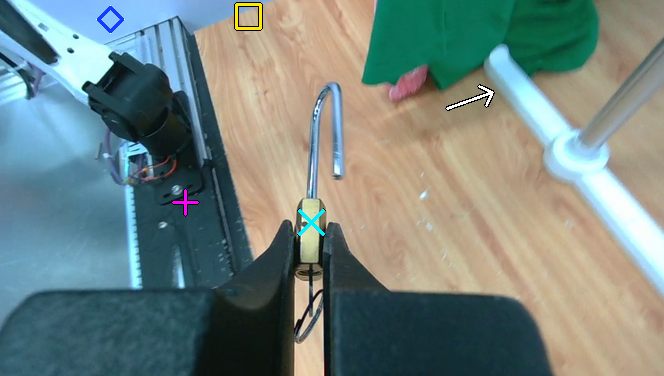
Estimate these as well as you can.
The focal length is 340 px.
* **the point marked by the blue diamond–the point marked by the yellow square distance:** 26.5 cm
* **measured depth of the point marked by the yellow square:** 62.8 cm
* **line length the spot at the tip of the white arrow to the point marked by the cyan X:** 43.7 cm
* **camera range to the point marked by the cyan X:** 12.7 cm
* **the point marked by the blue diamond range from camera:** 63.2 cm
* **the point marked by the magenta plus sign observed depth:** 46.6 cm
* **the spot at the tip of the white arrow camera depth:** 46.7 cm
